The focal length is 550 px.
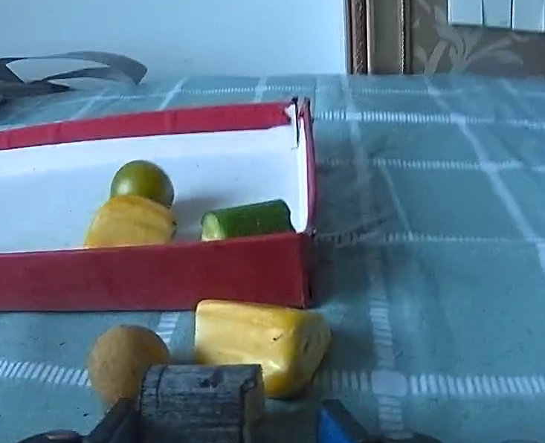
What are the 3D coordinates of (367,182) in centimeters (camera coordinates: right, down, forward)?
(6.0, -2.5, 34.6)

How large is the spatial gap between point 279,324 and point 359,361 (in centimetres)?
4.1

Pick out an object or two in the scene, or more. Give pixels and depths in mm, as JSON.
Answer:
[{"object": "dark chunk", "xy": [202, 429], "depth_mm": 141}]

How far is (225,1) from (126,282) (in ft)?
1.99

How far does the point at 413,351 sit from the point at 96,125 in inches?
11.37

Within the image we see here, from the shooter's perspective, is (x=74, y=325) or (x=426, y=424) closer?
(x=426, y=424)

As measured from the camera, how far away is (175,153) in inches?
15.30

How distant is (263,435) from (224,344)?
0.04 meters

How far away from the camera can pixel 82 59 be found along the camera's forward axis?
605mm

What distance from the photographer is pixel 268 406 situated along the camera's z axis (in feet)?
0.59

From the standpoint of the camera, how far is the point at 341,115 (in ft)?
1.54

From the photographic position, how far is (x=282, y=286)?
0.727 feet

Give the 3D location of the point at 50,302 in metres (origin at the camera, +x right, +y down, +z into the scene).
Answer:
(-0.098, 0.035, 0.230)

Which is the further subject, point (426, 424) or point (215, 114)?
point (215, 114)

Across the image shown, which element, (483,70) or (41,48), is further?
(41,48)

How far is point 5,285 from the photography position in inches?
8.85

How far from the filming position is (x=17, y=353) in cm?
21.2

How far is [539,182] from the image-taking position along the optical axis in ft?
1.13
